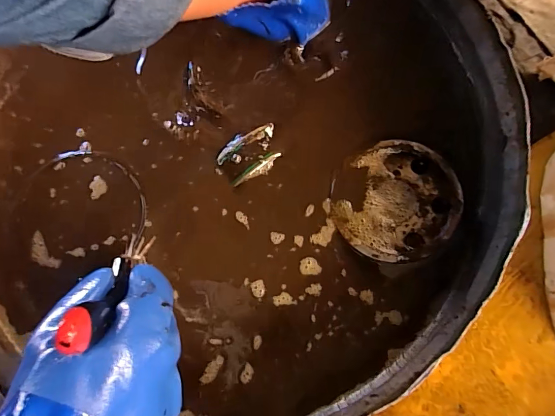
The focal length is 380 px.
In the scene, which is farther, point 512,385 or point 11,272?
point 512,385

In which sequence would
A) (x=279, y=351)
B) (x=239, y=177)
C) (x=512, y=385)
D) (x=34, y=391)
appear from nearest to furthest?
(x=34, y=391)
(x=279, y=351)
(x=239, y=177)
(x=512, y=385)

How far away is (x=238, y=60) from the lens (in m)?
0.425

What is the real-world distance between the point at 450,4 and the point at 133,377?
0.428 m

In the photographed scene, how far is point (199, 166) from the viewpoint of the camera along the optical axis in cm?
38.8

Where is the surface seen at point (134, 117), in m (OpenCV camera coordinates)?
(-0.148, -0.094, 0.395)

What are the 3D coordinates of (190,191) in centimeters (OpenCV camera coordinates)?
(-8.8, -1.7, 38.3)

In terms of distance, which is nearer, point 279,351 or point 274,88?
point 279,351

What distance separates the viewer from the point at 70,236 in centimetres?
37.2

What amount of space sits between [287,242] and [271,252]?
1.8cm

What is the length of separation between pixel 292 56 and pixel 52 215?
11.64 inches

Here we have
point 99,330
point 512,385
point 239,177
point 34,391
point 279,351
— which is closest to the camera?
point 34,391

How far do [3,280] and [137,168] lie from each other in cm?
16.3

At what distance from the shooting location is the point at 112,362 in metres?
0.216

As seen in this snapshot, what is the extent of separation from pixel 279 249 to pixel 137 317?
0.159m

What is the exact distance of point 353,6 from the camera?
41.9cm

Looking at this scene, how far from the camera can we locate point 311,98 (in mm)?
406

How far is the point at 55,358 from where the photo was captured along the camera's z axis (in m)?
0.214

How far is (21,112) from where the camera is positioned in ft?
1.310

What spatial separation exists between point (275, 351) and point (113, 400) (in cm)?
16.7

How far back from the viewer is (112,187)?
0.382 metres

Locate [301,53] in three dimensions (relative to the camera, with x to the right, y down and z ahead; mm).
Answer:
(26, -168, 411)

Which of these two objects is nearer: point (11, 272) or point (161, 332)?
point (161, 332)
